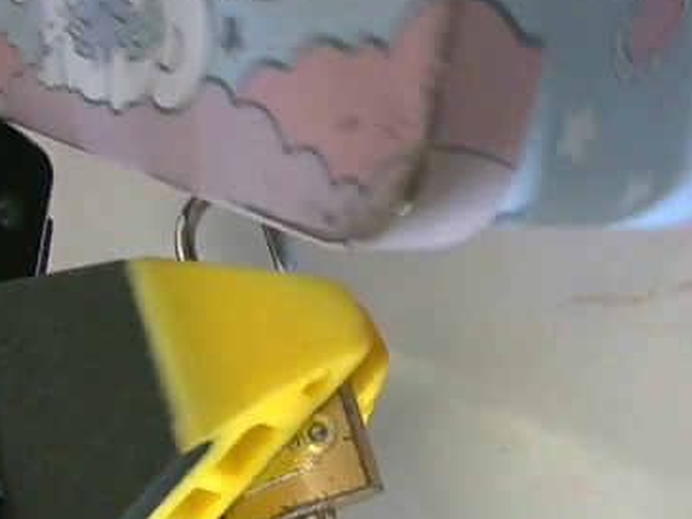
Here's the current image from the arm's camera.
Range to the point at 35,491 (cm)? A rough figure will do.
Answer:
11 centimeters
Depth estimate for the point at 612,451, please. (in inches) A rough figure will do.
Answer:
5 inches
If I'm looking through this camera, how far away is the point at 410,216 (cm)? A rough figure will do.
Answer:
8 centimeters
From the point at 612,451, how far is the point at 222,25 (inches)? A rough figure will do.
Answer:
4 inches
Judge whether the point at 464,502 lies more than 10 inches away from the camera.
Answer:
no
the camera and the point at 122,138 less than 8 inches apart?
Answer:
yes
